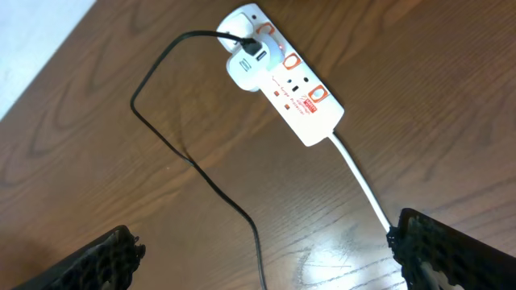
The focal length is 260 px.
> Is the white adapter at (275,72) located on the left relative to the gripper in this image?
no
> Is the white adapter at (275,72) beyond where the jaws end up after a 60 centimeters advance along their pointing direction?
no
> To aim straight at the white adapter at (275,72), how far up or down in the gripper's frame should the gripper travel?
up: 1.6 centimeters
